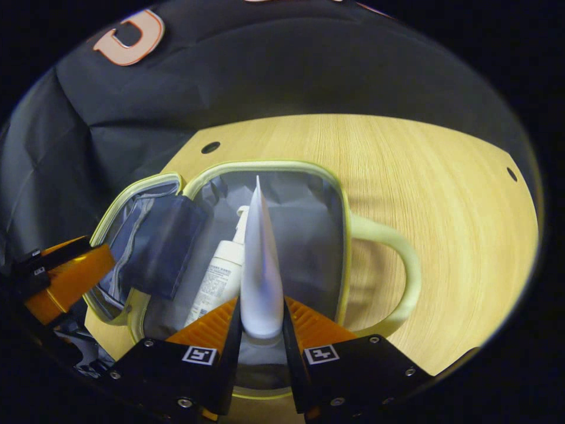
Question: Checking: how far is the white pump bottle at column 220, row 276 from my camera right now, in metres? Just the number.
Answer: 0.161

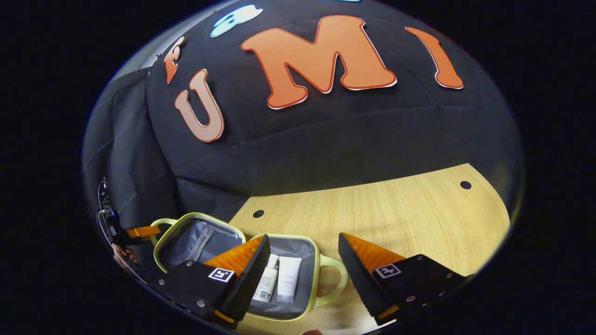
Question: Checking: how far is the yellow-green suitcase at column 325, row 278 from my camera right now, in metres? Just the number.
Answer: 0.253

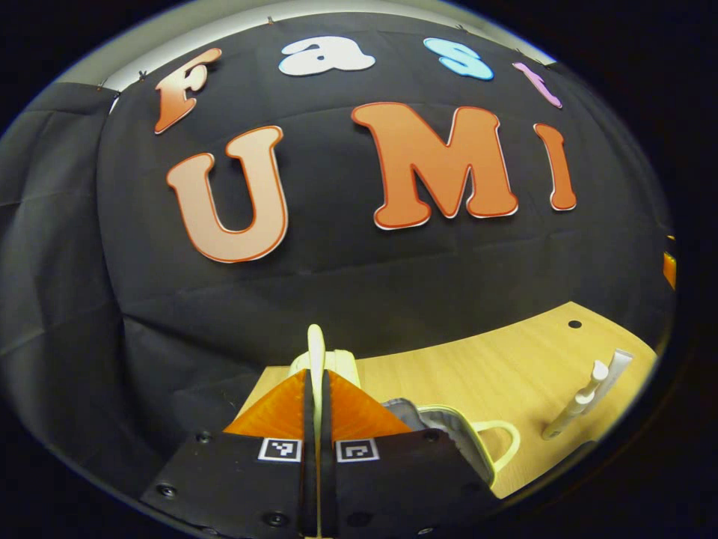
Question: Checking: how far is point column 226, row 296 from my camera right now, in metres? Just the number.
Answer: 0.559

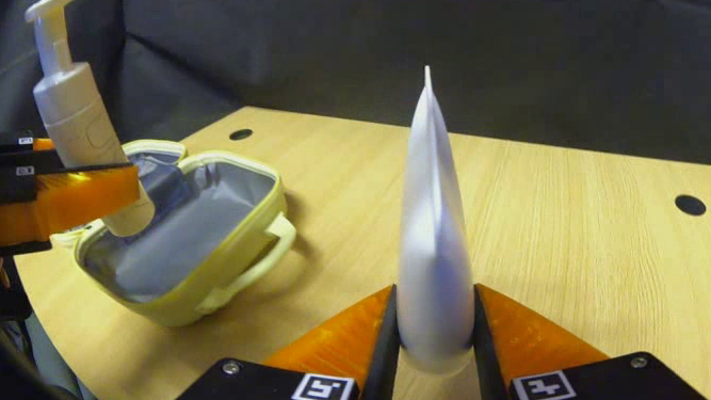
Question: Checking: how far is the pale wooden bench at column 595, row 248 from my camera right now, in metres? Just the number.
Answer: 0.313

